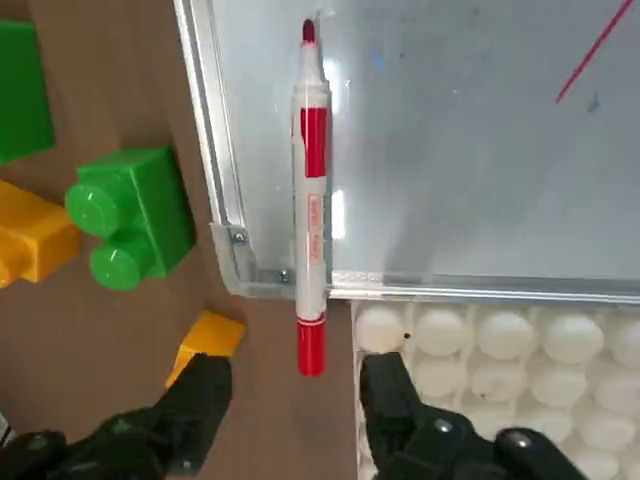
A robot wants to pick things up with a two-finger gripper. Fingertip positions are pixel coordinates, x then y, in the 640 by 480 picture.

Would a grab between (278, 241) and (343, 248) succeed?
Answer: Yes

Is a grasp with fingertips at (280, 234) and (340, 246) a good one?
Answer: Yes

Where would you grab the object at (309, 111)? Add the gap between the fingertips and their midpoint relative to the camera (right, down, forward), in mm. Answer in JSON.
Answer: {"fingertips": [[274, 244], [346, 248]], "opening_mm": 35, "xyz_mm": [-6, 1, 189]}

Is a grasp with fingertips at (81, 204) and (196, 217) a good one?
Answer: Yes

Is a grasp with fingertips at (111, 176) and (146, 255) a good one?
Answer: No

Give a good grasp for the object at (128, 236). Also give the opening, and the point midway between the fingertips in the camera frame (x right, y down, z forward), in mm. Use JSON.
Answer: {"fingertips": [[62, 164], [204, 265]], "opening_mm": 88, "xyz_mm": [-99, -15, 205]}

